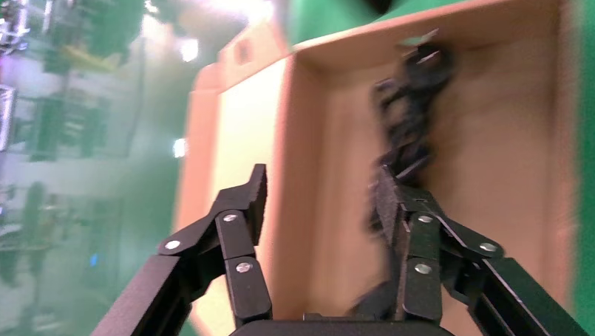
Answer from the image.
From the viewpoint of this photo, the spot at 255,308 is 3 inches away.
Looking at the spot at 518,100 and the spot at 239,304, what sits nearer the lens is the spot at 239,304.
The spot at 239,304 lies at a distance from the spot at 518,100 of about 7 inches.
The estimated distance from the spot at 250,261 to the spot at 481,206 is 6 inches.
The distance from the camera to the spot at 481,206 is 7 inches.
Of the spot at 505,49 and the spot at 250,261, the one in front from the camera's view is the spot at 250,261.
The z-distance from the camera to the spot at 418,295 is 3 inches.
